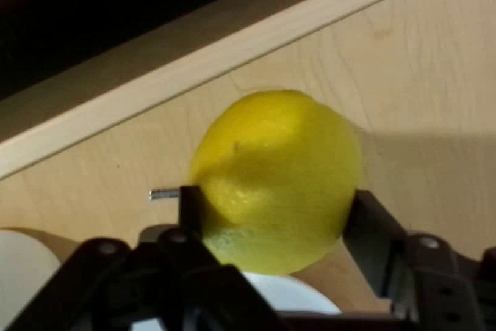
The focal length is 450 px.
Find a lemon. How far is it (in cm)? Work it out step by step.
Pixel: (275, 165)
Endpoints: (194, 155), (349, 207)
Apparent span = √((349 - 194)² + (207 - 155)²) = 163 px
Actual span ≈ 6.0 cm
Distance = focal length · actual span / apparent span = 450 · 6.0 / 163 = 16.6 cm
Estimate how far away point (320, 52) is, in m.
0.270
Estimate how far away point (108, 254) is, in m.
0.112
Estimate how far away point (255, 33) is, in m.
0.255
